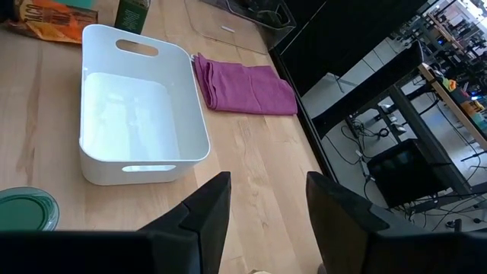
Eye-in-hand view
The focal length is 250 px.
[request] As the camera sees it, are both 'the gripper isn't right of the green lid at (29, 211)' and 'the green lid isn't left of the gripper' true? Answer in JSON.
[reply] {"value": "no"}
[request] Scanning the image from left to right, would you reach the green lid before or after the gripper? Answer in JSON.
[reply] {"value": "before"}
